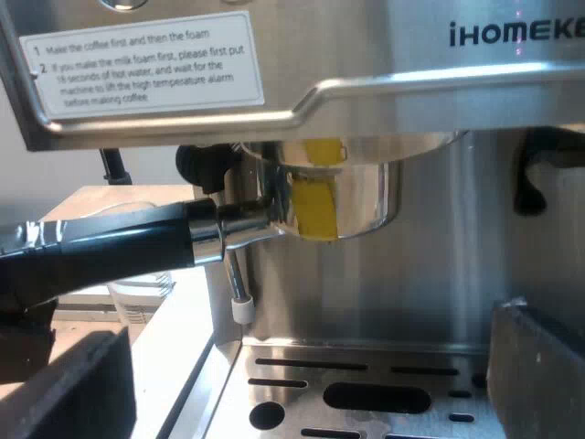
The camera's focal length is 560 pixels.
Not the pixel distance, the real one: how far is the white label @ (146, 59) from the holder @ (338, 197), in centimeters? 9.1 cm
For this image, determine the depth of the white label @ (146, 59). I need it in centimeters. 16.0 cm
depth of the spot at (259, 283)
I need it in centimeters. 32.9 cm
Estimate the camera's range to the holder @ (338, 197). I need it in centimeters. 21.9 cm
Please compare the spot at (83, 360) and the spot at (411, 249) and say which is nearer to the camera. the spot at (83, 360)
